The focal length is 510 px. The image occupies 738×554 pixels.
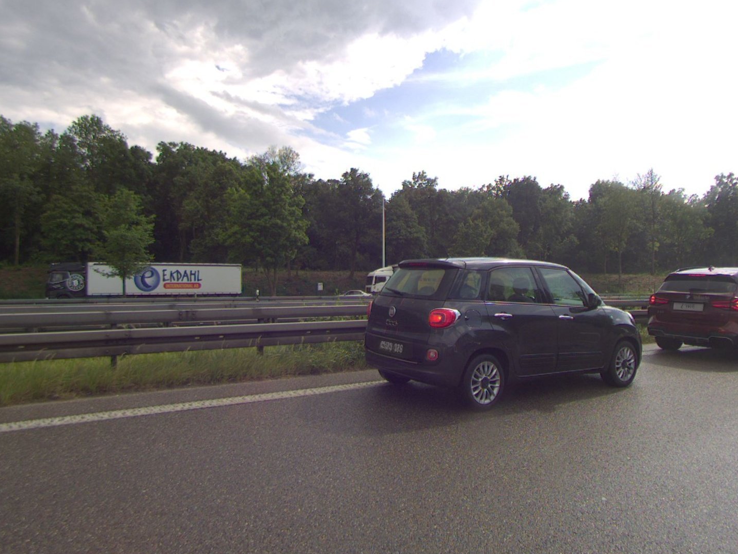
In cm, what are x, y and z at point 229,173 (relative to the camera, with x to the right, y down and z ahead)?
(-1539, -1093, 5554)

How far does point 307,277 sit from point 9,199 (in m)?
35.8

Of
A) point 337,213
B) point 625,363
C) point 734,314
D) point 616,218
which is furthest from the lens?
point 616,218

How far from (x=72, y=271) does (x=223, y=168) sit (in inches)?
740

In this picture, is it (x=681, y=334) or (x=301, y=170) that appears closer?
(x=681, y=334)

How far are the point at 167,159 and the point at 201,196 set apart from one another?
11.5 meters

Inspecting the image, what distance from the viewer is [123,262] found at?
34965 millimetres

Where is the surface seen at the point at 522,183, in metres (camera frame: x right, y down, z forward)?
(22.88, -13.41, 76.40)

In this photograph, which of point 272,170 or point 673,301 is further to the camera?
point 272,170

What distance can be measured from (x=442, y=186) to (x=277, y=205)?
40.7 meters

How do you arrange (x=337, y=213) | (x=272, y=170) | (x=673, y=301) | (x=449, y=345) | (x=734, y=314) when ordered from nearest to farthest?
(x=449, y=345)
(x=734, y=314)
(x=673, y=301)
(x=272, y=170)
(x=337, y=213)

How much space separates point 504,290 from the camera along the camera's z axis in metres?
7.29

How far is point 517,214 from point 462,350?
75018mm

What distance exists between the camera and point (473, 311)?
215 inches

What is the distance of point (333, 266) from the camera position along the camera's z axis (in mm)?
77394

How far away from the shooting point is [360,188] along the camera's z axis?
68.3 m

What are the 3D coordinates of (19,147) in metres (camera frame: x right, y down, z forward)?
(-38.71, -13.77, 55.24)

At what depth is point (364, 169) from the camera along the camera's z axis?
2828 inches

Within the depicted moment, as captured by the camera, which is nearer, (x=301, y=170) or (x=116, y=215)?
(x=116, y=215)

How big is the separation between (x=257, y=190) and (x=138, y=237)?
911 centimetres

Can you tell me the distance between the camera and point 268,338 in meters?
7.39

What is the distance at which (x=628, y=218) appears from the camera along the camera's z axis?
7990 centimetres

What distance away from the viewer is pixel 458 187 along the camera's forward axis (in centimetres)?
7728
